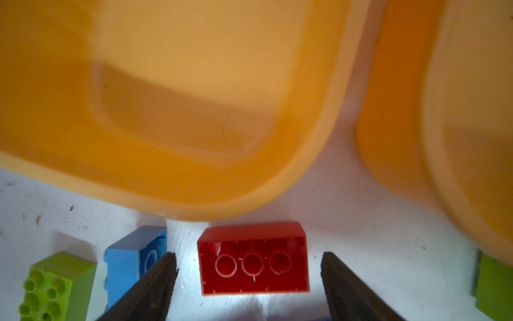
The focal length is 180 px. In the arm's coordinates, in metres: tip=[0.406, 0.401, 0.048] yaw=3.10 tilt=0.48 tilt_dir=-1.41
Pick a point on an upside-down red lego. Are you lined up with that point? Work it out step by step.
Upside-down red lego: at (253, 259)
Spot straight below the gripper: (246, 254)
Error right in the picture ≈ 0.005 m
Error up in the picture ≈ -0.004 m
Picture right, in the arm's axes = (cos(yaw), sin(yaw)) = (cos(3.10), sin(3.10)) = (-0.999, 0.042)
Picture up, in the arm's axes = (-sin(yaw), cos(yaw)) = (-0.042, -0.999)
Move = error right · picture right + error up · picture up = 0.005 · (-0.999, 0.042) + (-0.004) · (-0.042, -0.999) = (-0.005, 0.004) m
Target = tip + move = (0.406, 0.401) + (-0.005, 0.004) = (0.401, 0.405) m
Length of the move = √((-0.005)² + 0.004²) = 0.006 m
Lined up (within 0.02 m)? 0.006 < 0.02, so yes
